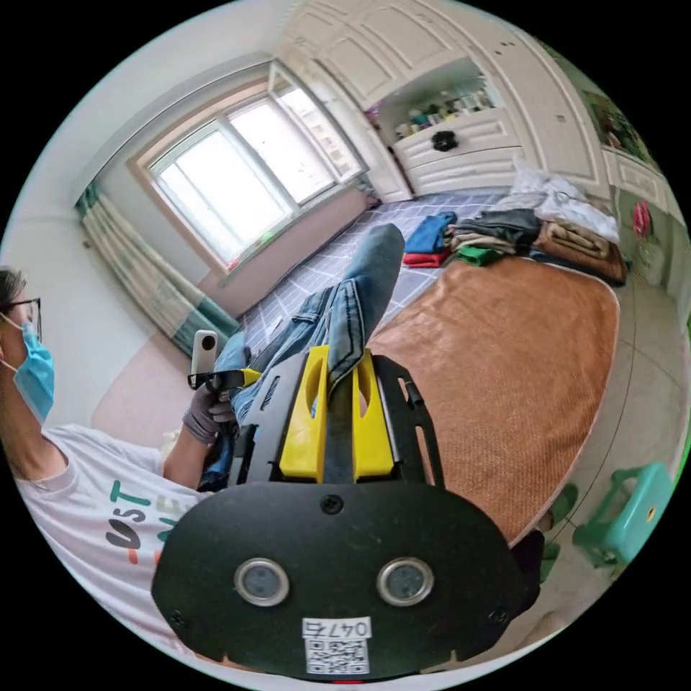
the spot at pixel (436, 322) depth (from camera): 54.3 cm
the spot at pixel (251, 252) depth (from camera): 150.2 cm
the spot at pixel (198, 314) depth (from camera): 131.1 cm
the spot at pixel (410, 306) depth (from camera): 64.4 cm
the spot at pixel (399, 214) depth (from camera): 133.3 cm
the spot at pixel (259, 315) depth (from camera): 144.9 cm
